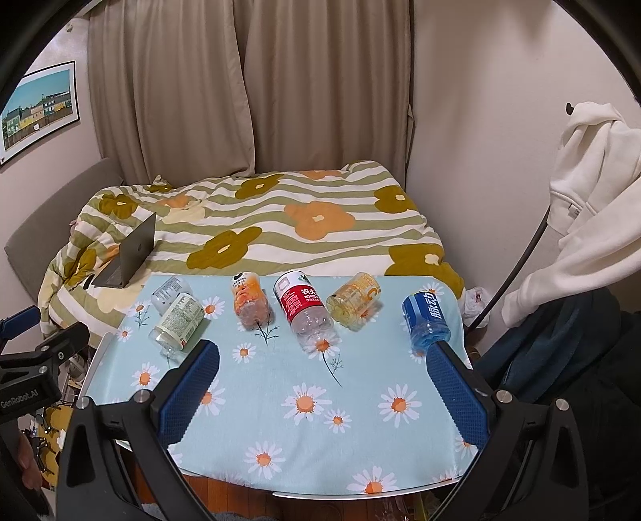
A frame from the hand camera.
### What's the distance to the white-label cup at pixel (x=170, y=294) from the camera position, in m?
0.401

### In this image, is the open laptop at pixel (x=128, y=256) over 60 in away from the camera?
no

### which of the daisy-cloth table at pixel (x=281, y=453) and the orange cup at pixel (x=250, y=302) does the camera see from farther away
orange cup

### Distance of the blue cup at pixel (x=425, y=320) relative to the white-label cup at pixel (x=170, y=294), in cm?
44.6

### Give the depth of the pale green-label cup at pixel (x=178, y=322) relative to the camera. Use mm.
354

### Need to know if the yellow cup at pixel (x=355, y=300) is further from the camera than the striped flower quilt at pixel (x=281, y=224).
no

